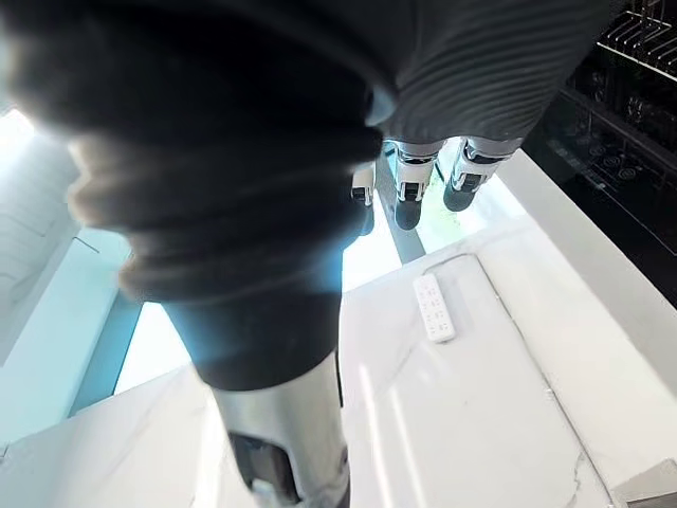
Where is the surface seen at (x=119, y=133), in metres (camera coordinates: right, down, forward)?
(-0.033, -0.021, 0.049)

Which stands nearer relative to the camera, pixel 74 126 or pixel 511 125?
pixel 74 126

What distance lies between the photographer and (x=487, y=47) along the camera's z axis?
67 millimetres

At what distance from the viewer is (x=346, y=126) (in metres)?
0.060

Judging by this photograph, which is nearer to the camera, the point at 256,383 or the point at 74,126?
the point at 74,126

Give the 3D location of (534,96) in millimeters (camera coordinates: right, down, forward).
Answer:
(54, -44, 83)

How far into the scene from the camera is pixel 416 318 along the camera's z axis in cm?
73.3

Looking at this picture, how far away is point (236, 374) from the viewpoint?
0.070 m

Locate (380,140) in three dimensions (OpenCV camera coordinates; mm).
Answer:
(11, -26, 67)

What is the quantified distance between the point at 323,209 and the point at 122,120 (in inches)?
1.40

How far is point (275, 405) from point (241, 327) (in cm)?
2.0

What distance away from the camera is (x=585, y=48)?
7.5 centimetres

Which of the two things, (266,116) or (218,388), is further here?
(218,388)

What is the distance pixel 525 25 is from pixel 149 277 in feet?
0.291

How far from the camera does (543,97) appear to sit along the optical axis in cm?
8.4

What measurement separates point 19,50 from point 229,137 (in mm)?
30

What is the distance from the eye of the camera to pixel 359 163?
0.065 m

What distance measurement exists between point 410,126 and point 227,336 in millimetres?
73

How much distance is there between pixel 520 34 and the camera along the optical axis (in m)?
0.065

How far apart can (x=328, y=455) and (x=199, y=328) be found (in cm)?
4.3

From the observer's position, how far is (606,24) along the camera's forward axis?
0.069 metres
